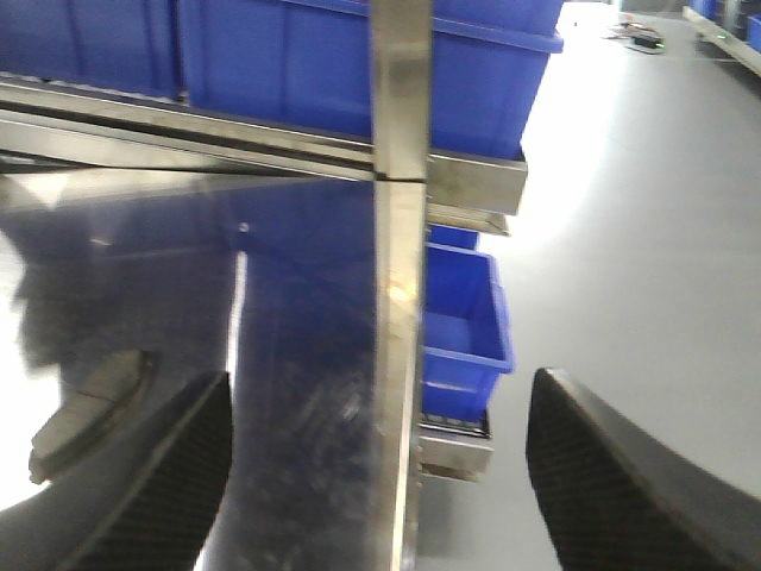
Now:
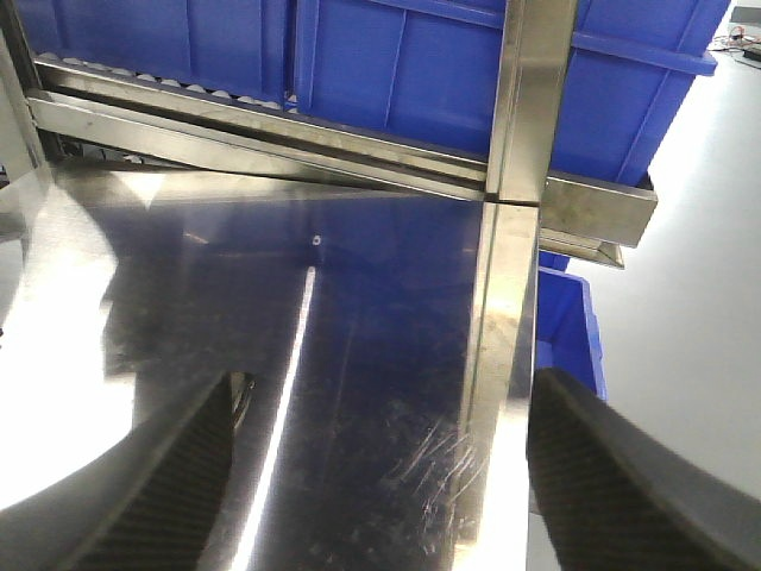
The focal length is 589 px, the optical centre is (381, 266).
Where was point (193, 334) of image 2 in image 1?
[91, 322]
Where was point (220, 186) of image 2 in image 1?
[115, 182]
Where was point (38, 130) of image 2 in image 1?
out of view
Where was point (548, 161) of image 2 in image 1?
[428, 140]
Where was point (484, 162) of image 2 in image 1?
[371, 144]
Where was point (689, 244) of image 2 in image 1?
[587, 215]
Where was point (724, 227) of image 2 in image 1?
[618, 198]
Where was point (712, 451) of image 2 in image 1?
[615, 401]
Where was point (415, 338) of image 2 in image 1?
[308, 306]
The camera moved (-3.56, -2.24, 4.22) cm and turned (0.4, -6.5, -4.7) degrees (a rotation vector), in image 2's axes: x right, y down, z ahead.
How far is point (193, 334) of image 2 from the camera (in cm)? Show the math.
In image 1: (91, 322)
Lens distortion: small
Corrected for the turn = (91, 322) rotated by (-0.4, 6.5, 4.7) degrees = (166, 303)
Disparity in y = 303 - 334 = -31 px
Pixels from centre = 303 - 266 = 37 px
Depth = (focal length · move down - pixels from centre · move ahead) / disparity = (589 · (-2.24) - 37 · 4.22) / (-31) = (-1319.36 - 156.14) / (-31) = -1475.5 / (-31) = 47.6 cm
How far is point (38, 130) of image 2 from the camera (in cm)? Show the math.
In image 1: out of view, so can't triangulate
Depth by eye ≈ 75.3 cm
